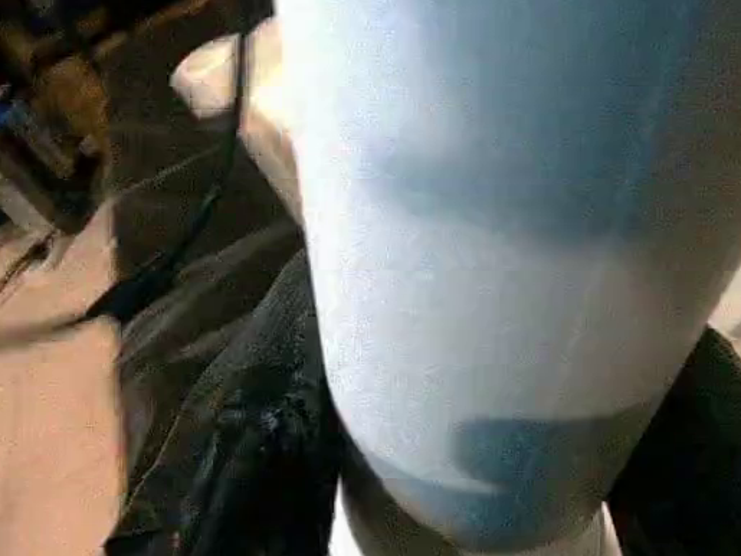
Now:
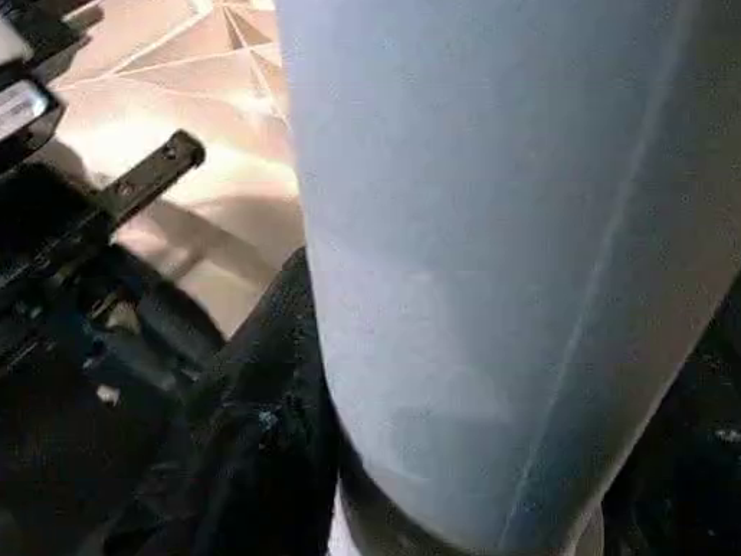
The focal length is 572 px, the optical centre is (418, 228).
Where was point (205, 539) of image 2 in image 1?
on the gripper
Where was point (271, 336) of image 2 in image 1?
on the gripper
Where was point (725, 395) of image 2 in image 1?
on the gripper
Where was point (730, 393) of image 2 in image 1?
on the gripper
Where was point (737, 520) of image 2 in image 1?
on the gripper
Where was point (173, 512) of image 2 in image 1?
on the gripper
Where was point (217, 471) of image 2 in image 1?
on the gripper
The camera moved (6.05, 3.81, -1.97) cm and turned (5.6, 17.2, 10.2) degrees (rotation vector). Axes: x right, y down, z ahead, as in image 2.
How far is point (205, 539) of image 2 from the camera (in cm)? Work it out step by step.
Match in image 1: it moves with the camera, so can't triangulate
Depth by eye ≈ 5.3 cm
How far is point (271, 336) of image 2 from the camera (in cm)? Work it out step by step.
Match in image 1: it moves with the camera, so can't triangulate
Depth by eye ≈ 7.6 cm
